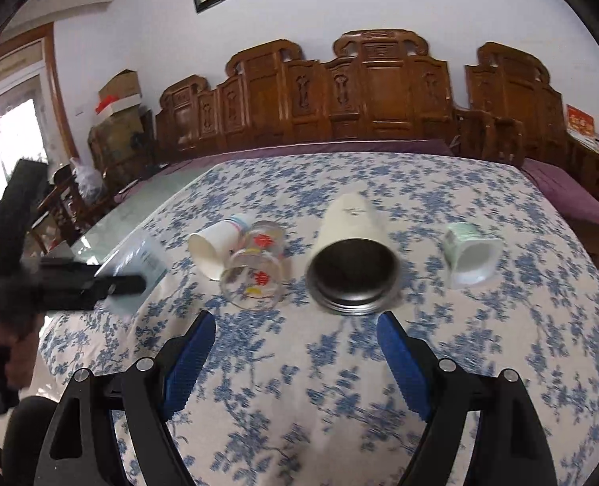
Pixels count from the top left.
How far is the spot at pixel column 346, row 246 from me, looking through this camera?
Approximately 23.2 centimetres.
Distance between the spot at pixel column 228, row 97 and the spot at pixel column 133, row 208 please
Approximately 106.9 centimetres.
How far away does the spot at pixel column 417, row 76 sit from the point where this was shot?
Approximately 93.6 centimetres.
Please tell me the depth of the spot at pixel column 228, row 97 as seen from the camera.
Approximately 134.9 centimetres.
